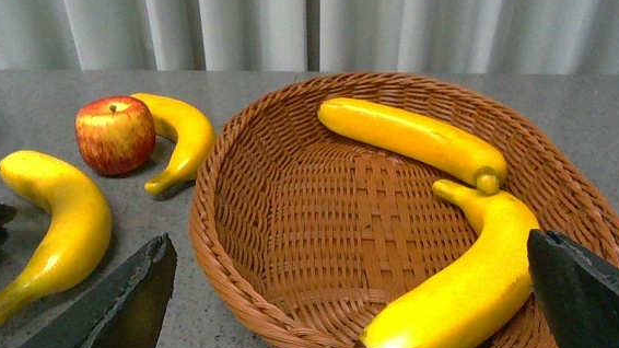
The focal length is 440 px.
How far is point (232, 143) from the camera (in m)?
0.33
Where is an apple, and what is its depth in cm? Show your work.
Location: (116, 129)
Edge pixels: (106, 96), (125, 172)
Size in pixels = sqrt((125 - 106)^2 + (172 - 96)^2) = 78 px
True size ≈ 7.1 cm
Depth = focal length * true size / size in pixels = 440 * 7.1 / 78 = 40.1 cm
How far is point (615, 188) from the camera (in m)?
0.38
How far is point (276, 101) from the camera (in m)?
0.40
